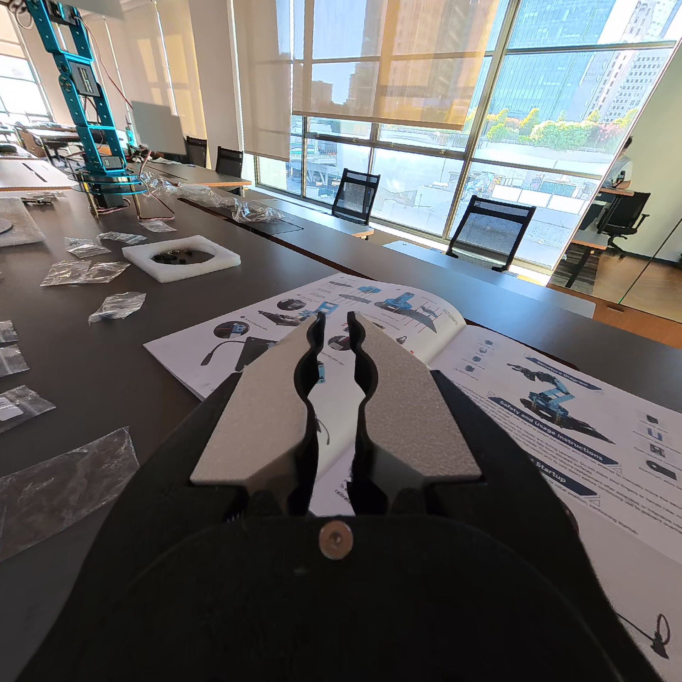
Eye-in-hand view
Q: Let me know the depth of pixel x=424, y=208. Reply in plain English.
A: Looks like 346 centimeters.
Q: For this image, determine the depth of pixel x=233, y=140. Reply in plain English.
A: Close to 470 centimeters.
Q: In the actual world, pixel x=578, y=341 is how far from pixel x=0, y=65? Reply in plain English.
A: It's about 779 centimeters.
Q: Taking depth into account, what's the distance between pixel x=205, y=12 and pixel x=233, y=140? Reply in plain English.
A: It comes to 151 centimeters.
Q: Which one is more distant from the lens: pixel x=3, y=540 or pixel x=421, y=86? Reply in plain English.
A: It would be pixel x=421, y=86.
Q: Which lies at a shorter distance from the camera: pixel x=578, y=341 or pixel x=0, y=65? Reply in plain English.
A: Pixel x=578, y=341 is closer to the camera.
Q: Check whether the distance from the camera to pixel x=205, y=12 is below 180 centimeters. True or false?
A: false
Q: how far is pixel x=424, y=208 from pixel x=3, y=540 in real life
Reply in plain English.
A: Just about 391 centimeters.
